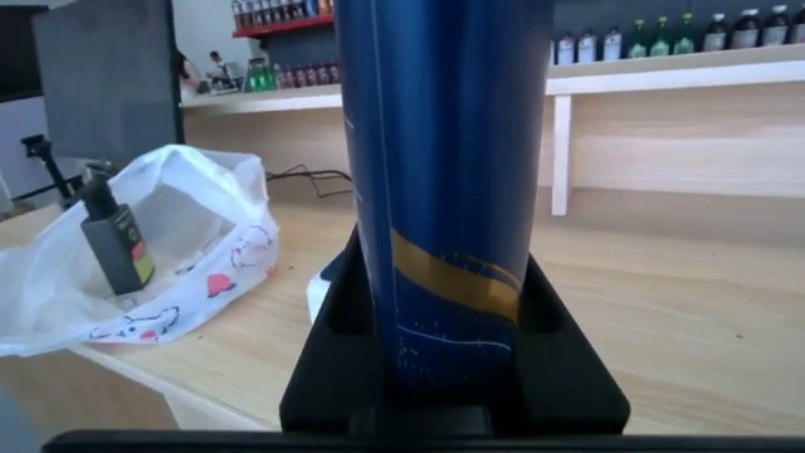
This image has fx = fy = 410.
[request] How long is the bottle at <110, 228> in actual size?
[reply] close to 0.140 meters
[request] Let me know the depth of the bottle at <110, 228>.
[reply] I'd estimate 0.483 meters.
